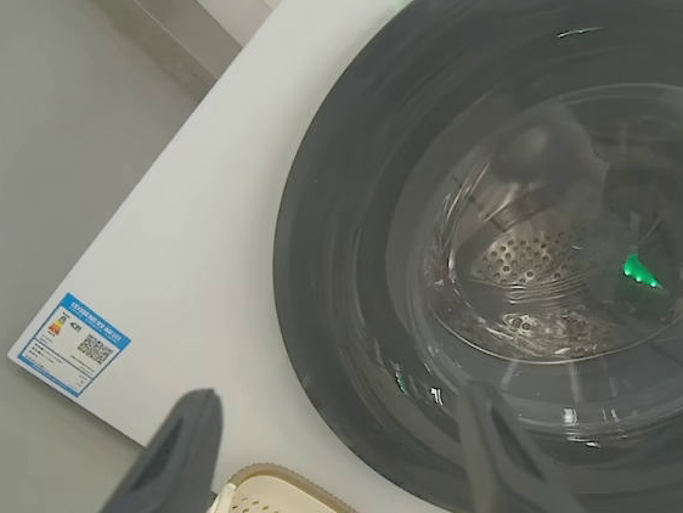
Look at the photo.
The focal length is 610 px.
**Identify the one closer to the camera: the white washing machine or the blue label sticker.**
white washing machine

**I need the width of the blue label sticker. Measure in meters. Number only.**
0.063

